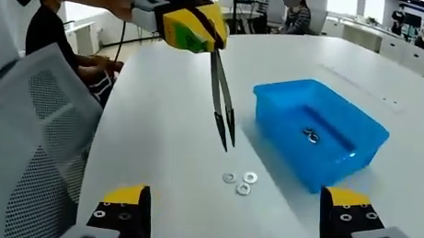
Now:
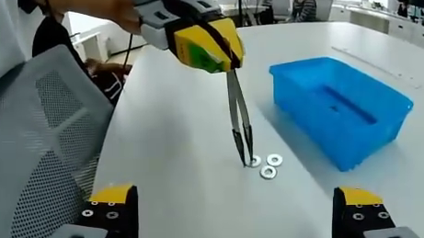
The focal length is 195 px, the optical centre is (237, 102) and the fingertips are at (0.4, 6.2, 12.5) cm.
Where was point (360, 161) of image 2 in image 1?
[331, 185]
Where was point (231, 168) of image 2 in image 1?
[209, 180]
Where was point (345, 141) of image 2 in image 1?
[318, 165]
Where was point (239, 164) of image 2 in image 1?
[217, 177]
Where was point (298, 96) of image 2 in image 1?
[279, 119]
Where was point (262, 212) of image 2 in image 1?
[235, 225]
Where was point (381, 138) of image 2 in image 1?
[353, 165]
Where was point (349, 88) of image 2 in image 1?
[330, 112]
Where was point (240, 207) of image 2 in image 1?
[215, 218]
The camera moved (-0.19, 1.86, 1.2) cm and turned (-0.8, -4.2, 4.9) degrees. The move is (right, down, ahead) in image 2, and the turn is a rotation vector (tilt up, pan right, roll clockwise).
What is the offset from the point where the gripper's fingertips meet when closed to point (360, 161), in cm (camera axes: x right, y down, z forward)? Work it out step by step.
Match in image 1: (331, 185)
Lens distortion: too large to triangulate
Depth ≈ 16.0 cm
Right of the camera ≈ 12.3 cm
Down from the camera ≈ 5.9 cm
From the fingertips = (right, down, depth) - fingertips = (12.3, 5.9, 16.0) - (0.4, 6.2, 12.5) = (11.9, -0.3, 3.5) cm
Would the fingertips close on that exact spot? no
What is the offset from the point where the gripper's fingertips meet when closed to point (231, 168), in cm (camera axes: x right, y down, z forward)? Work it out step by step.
Match in image 1: (209, 180)
Lens distortion: too large to triangulate
Depth ≈ 18.2 cm
Right of the camera ≈ -0.6 cm
Down from the camera ≈ 6.5 cm
From the fingertips = (right, down, depth) - fingertips = (-0.6, 6.5, 18.2) - (0.4, 6.2, 12.5) = (-1.0, 0.3, 5.7) cm
Would the fingertips close on that exact spot? no
